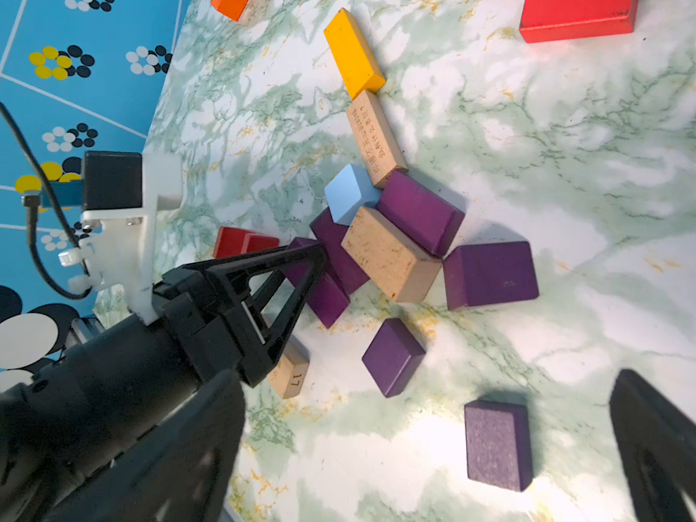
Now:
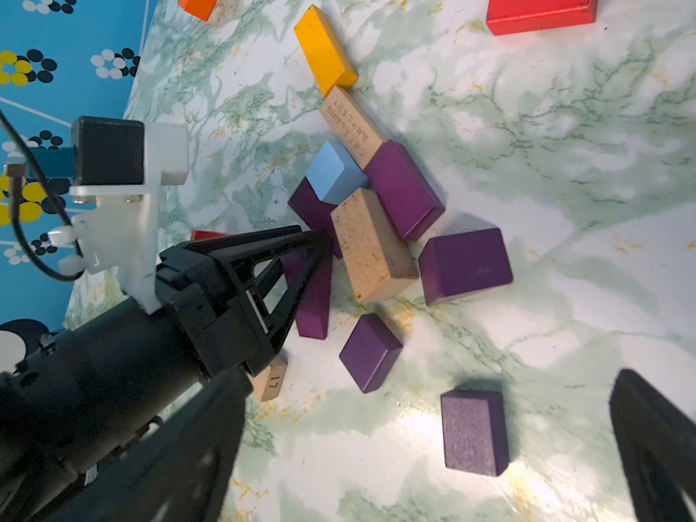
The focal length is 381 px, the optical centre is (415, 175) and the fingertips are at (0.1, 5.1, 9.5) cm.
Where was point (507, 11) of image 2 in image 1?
[541, 19]
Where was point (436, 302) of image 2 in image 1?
[460, 310]
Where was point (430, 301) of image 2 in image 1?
[453, 309]
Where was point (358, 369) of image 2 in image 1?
[380, 373]
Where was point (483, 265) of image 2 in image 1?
[508, 278]
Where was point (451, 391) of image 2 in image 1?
[474, 401]
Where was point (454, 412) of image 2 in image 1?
[478, 424]
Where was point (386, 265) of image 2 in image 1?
[406, 273]
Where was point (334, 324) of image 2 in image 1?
[356, 326]
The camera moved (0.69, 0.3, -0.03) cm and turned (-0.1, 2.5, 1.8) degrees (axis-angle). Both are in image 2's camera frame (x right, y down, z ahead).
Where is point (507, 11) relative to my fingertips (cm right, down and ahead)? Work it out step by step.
Same point in image 1: (541, 19)
Lens distortion: small, but non-square pixels can throw off triangulation
Depth by eye ≈ 22.3 cm
Right of the camera ≈ 5.3 cm
Down from the camera ≈ -9.0 cm
From the fingertips = (right, down, depth) − fingertips = (5.3, -9.0, 22.3) − (0.1, 5.1, 9.5) = (5.2, -14.1, 12.8) cm
Between the fingers? no
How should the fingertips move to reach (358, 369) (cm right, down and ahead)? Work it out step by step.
Same point in image 1: (380, 373)
Lens distortion: small, but non-square pixels can throw off triangulation
Depth by eye ≈ 22.7 cm
Right of the camera ≈ -3.4 cm
Down from the camera ≈ 10.9 cm
From the fingertips = (right, down, depth) − fingertips = (-3.4, 10.9, 22.7) − (0.1, 5.1, 9.5) = (-3.5, 5.8, 13.2) cm
Between the fingers? no
